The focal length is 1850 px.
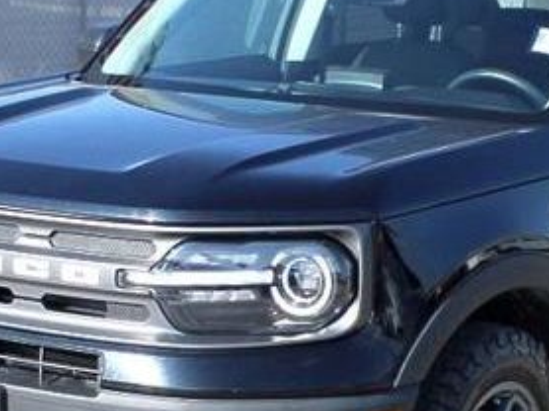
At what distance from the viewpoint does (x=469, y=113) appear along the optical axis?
5207 mm

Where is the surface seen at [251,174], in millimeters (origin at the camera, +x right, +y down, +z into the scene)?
(-54, -73, 4417)

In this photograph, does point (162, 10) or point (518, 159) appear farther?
point (162, 10)

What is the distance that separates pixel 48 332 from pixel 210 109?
1065 mm

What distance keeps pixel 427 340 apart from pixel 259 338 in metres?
0.42

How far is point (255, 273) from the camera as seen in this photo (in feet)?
13.9

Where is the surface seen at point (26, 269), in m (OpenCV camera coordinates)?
(-0.59, 0.15, 4.40)

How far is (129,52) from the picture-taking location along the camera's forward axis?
601 centimetres

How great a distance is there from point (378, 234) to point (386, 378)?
34 centimetres

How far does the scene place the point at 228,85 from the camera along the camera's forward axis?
18.3ft

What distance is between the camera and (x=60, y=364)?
4.35 metres

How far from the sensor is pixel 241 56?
573 cm

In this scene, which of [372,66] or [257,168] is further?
[372,66]

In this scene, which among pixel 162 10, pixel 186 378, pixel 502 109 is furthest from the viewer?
pixel 162 10

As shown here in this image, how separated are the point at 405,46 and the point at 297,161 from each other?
42.0 inches

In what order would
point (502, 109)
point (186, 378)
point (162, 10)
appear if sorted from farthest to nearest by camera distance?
1. point (162, 10)
2. point (502, 109)
3. point (186, 378)

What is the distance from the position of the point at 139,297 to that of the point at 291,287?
13.9 inches

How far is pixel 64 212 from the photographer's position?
171 inches

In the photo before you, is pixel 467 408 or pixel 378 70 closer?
pixel 467 408

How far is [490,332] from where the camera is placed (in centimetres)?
470

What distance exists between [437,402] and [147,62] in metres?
1.86

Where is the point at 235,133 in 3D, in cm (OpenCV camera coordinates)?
(-10, -19, 482)

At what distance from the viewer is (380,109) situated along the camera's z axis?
5.28 m
